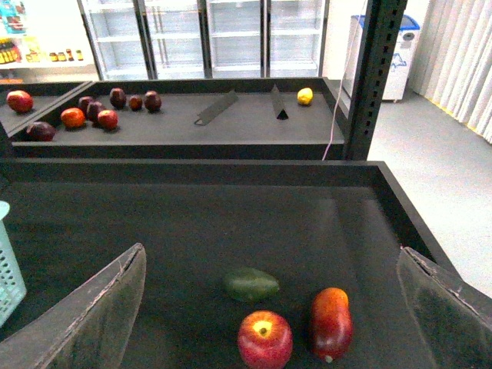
Q1. If a text caption were centered exactly between the black post at (383,14) and the apple at (265,334), on which side of the caption would the apple at (265,334) be: left or right?
A1. Left

Q2. Would the lens need a shorter focus distance for the lemon at (304,95) than for the dark green oval fruit at (248,284)?
A2. No

Q3. Suppose the black post at (383,14) gets nudged to the left in the picture; would it end up more centred?
A3. Yes

Q4. To start with the rightmost of the two items in the image, which should the arm pick up, the elongated red-orange fruit at (330,326) or the dark green oval fruit at (248,284)?
A4. The elongated red-orange fruit

Q5. To make the black post at (383,14) as far from the camera as the lemon at (304,95), which way would the black post at (383,14) need to move, away from the camera or toward the camera?
A5. Away from the camera

Q6. In standard image pixel coordinates, would the check x(the dark green oval fruit at (248,284)) < x(the elongated red-orange fruit at (330,326)) pass?
A6. Yes

